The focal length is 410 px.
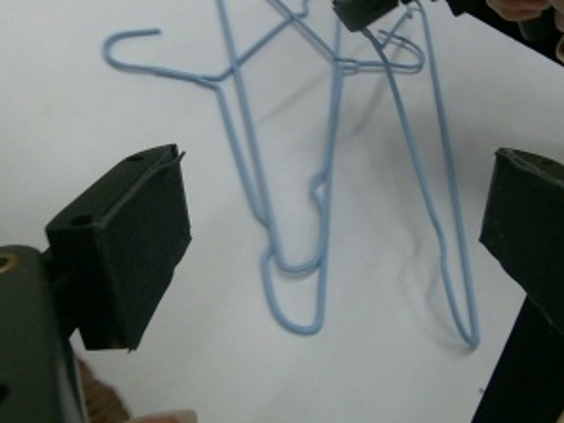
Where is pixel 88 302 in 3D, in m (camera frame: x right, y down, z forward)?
(-0.035, 0.017, 0.077)

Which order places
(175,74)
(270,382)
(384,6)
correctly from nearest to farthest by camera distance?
(270,382) → (384,6) → (175,74)

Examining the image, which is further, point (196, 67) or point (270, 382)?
point (196, 67)

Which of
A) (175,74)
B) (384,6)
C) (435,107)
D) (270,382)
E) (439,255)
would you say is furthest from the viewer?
(435,107)

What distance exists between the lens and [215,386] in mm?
225

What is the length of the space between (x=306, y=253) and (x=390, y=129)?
149 mm

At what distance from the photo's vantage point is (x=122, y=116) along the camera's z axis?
1.042 ft

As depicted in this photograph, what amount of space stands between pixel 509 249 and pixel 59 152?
28.9cm

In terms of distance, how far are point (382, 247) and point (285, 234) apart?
2.75 inches

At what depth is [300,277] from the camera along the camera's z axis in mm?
268

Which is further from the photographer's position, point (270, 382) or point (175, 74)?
point (175, 74)

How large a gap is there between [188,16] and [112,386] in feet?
1.076

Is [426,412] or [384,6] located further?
[384,6]

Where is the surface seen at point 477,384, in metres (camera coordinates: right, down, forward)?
(0.121, 0.107, 0.245)

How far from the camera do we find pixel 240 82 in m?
0.355

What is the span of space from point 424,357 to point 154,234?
0.214 meters

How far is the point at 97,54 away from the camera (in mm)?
349

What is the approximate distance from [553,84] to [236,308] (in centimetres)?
42.0

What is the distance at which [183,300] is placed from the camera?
0.248m

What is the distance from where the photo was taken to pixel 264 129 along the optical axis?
0.333 meters

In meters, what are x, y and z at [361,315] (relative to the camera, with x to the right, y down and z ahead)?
(0.051, 0.067, 0.259)

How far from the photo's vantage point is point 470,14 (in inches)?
18.91

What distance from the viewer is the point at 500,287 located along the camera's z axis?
0.933ft
